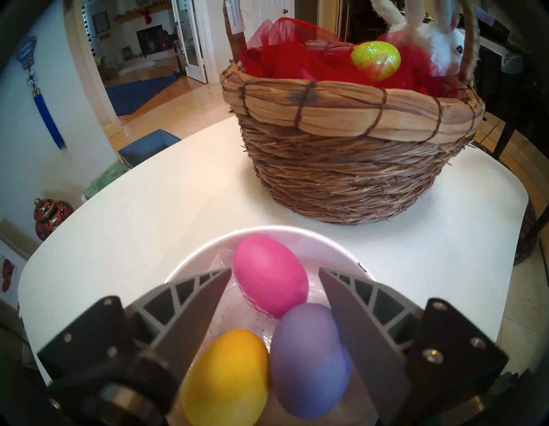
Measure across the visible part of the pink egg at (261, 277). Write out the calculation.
Real size ≈ 3.8 cm
Endpoints: (243, 295), (291, 250)
Size in the image = √((291 − 243)² + (295 − 250)²) = 66 px
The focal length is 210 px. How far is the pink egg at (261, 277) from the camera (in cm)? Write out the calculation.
Distance from the camera = focal length × real size ÷ size in the image = 210 × 3.8 ÷ 66 = 12.1 cm
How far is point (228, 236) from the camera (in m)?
0.136
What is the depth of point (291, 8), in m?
2.521
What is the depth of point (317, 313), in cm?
9.7
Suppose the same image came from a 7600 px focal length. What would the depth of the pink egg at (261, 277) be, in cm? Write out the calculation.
Distance from the camera = focal length × real size ÷ size in the image = 7600 × 3.8 ÷ 66 = 437.6 cm
